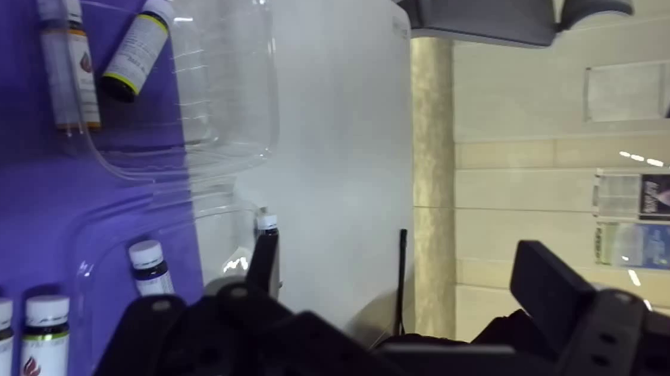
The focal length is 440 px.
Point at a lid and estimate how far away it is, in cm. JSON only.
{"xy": [46, 306], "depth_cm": 25.7}
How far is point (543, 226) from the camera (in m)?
4.395
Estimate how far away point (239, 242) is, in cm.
44.1
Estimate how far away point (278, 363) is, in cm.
9.3
